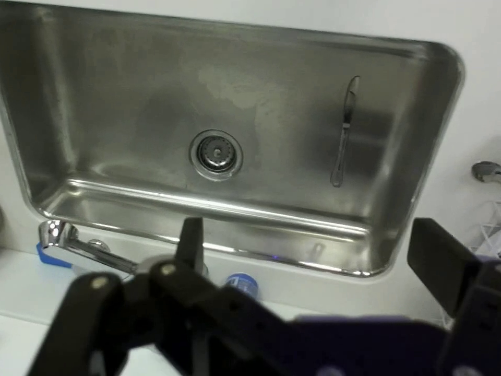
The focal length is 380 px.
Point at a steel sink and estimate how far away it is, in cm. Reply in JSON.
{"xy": [146, 98], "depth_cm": 75.2}
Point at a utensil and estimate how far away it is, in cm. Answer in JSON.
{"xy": [487, 171], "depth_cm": 54.5}
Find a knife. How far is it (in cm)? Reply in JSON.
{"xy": [345, 130], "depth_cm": 69.9}
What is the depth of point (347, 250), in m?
0.748
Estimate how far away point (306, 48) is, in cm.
64.3
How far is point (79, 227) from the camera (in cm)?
77.3
